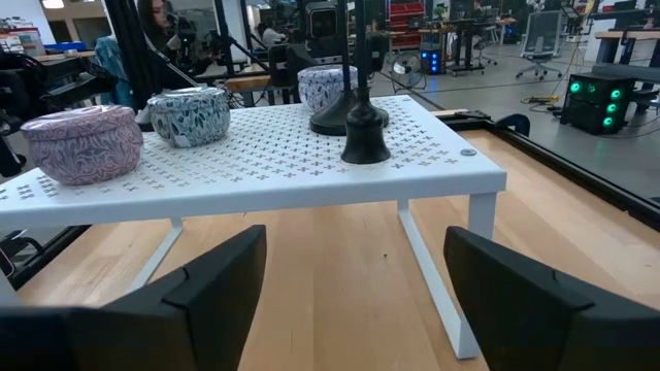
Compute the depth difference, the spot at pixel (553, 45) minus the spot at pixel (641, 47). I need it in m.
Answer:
1.7 m.
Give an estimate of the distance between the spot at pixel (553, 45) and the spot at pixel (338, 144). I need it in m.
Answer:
6.0 m.
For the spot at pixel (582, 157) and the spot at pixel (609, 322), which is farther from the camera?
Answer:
The spot at pixel (582, 157).
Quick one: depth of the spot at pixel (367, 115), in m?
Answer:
0.2 m.
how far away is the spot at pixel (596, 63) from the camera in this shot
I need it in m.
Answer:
3.3 m.
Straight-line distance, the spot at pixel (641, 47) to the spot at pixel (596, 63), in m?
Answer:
0.3 m.
